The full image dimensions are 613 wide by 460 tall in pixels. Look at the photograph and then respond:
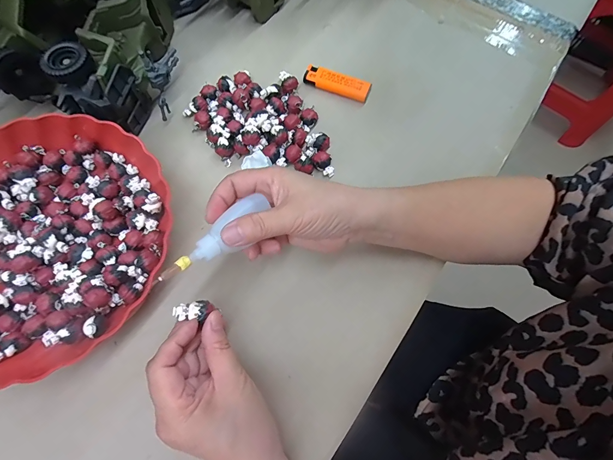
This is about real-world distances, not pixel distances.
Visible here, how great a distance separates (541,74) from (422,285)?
1.072ft

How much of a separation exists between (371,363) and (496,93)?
0.34 metres

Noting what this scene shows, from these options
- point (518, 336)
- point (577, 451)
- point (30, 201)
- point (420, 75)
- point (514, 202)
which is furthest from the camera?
point (420, 75)

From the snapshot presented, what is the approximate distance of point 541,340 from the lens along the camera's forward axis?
234mm

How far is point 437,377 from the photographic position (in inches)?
14.62

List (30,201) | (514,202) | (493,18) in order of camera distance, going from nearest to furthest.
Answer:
(514,202), (30,201), (493,18)

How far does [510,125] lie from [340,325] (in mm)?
305

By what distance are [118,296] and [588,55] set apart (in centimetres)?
190.8

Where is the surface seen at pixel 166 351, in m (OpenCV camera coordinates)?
(-0.095, 0.083, 0.215)

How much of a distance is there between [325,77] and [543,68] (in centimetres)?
28.3

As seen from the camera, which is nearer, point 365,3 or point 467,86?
point 467,86

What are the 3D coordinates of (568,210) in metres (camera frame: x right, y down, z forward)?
(0.219, -0.016, 0.265)

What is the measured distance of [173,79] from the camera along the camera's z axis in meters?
0.40

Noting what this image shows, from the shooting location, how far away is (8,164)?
32.9cm

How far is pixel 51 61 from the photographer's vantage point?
11.94 inches

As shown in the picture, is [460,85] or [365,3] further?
[365,3]

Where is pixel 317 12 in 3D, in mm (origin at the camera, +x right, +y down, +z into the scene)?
(15, -301, 437)

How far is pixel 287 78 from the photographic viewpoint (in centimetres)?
37.6

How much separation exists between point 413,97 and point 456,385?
0.34 m

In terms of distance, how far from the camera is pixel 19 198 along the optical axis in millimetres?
325

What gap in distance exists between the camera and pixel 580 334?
0.703 ft

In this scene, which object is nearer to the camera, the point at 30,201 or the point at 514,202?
the point at 514,202

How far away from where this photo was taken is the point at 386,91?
1.248 ft
